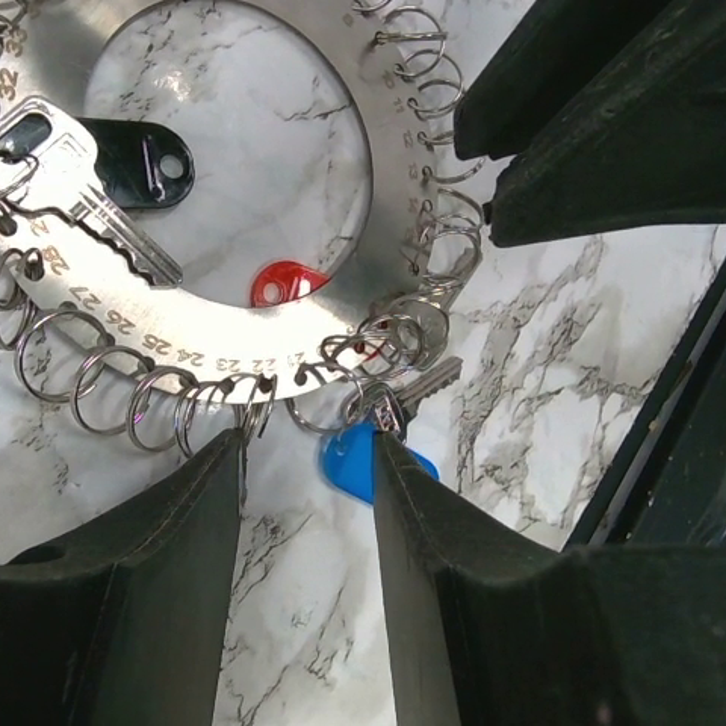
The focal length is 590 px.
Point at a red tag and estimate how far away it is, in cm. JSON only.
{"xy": [286, 280], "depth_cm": 17.6}
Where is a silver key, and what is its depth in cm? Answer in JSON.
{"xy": [64, 185], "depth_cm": 14.4}
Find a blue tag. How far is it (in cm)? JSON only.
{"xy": [347, 457], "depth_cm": 18.4}
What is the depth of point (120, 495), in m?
0.15
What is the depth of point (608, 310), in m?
0.26
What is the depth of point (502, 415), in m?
0.23
